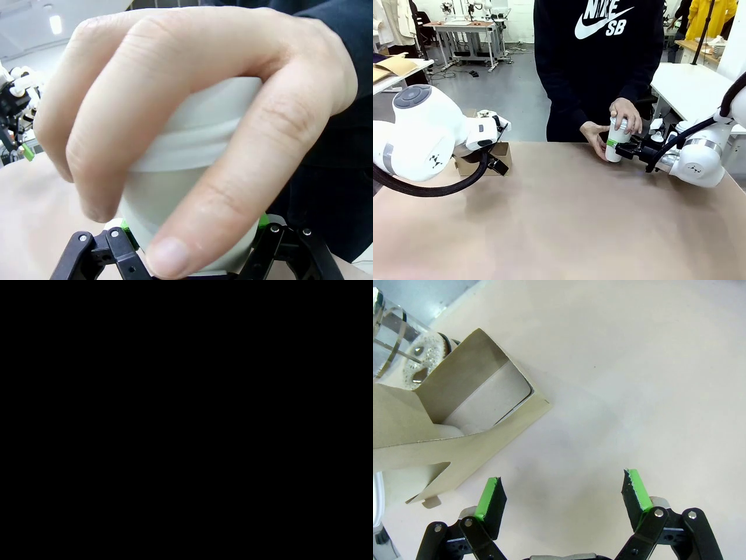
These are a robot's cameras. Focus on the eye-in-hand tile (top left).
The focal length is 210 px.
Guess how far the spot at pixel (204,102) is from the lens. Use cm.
6.9 cm

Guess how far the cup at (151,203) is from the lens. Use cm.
8.7 cm

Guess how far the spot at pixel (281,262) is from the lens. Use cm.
18.9 cm

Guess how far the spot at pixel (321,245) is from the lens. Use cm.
8.0 cm

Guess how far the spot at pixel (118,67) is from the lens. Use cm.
5.7 cm

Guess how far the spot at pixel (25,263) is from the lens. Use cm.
21.2 cm

